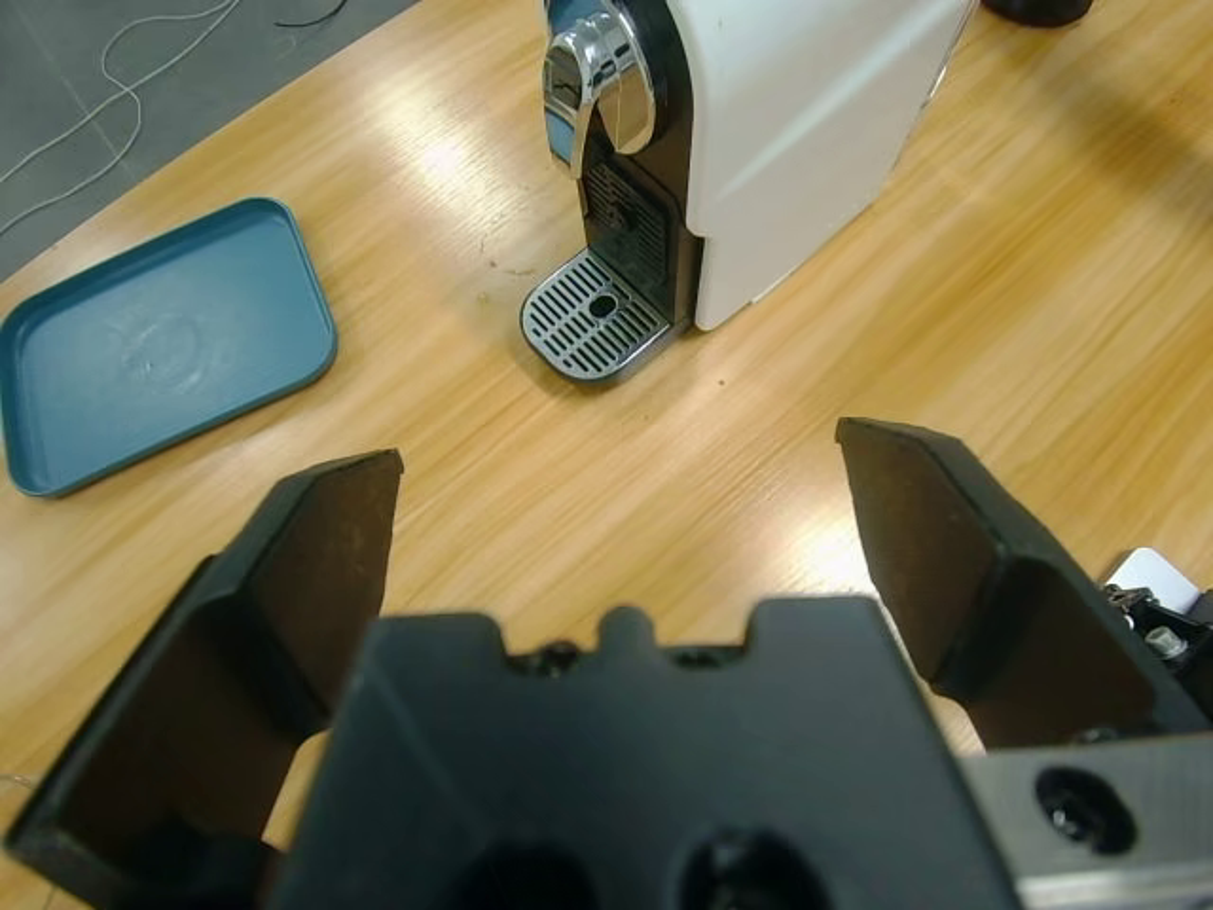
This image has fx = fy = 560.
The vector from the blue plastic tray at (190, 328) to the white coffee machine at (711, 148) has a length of 38.7 cm.
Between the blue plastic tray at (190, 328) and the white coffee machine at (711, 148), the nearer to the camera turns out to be the white coffee machine.
